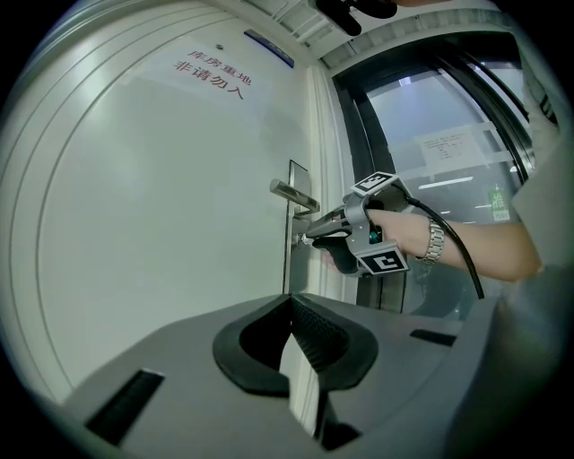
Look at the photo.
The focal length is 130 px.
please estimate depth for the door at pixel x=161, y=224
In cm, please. Approximately 14.1 cm.
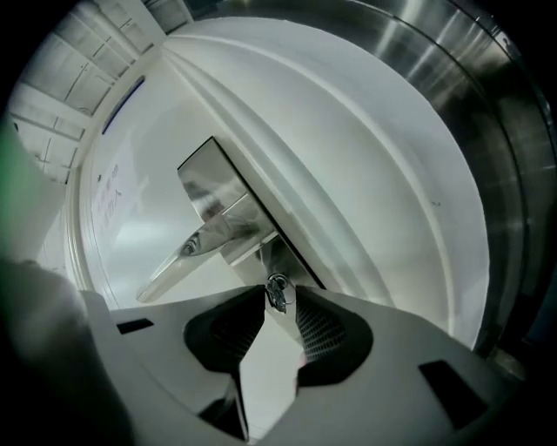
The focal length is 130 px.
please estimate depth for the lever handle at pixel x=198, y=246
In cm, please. Approximately 7.8 cm.
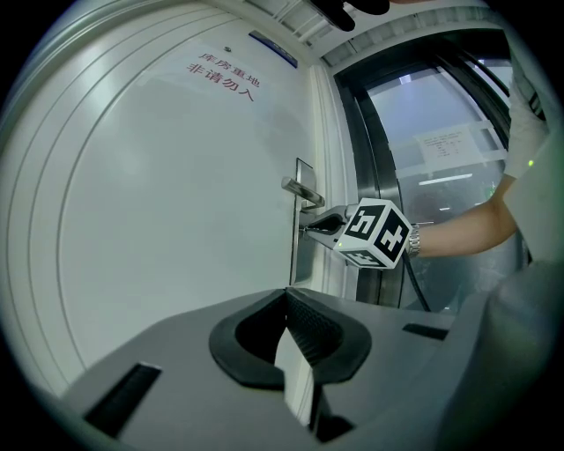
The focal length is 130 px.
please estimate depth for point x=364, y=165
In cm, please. Approximately 58.7 cm.
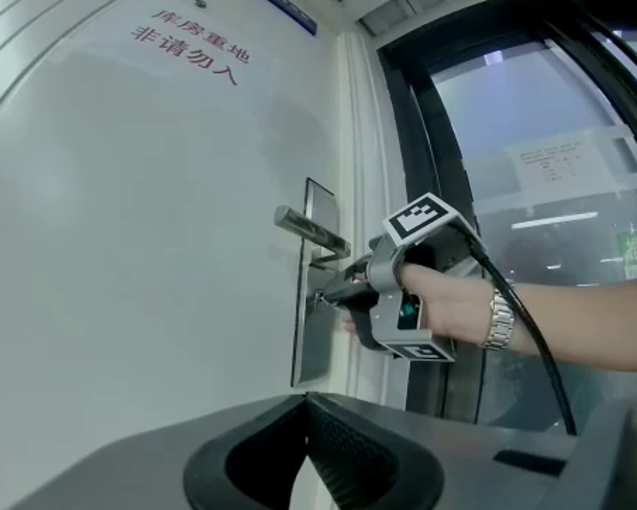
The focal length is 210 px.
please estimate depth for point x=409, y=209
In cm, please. Approximately 22.4 cm.
